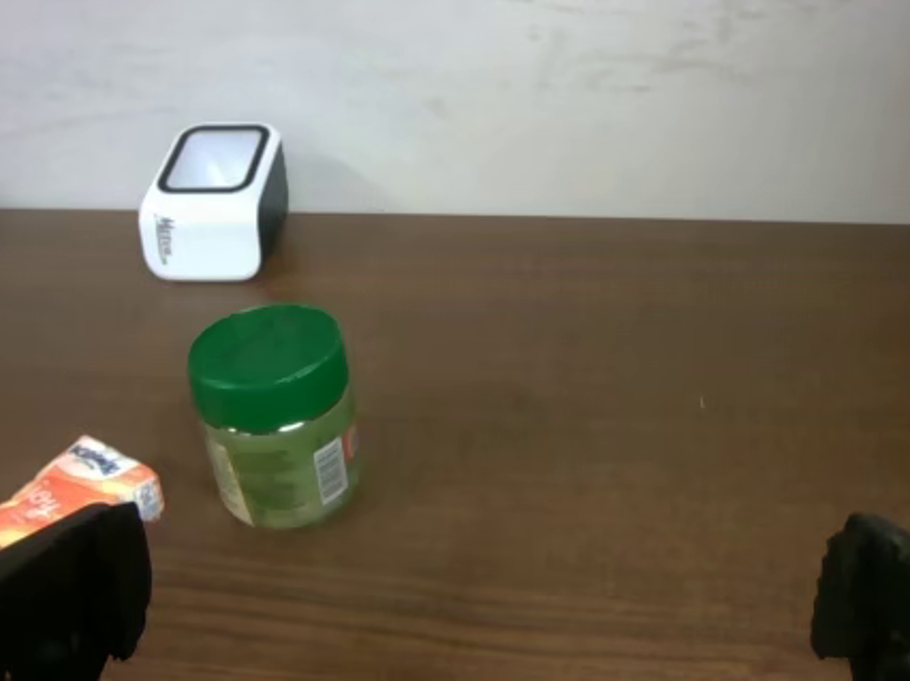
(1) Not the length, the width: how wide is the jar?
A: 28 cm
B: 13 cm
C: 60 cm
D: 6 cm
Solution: D
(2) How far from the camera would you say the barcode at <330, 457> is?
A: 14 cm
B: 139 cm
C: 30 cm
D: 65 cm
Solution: C
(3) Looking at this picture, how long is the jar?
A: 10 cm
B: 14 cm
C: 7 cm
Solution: A
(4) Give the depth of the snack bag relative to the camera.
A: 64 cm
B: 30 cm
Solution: B
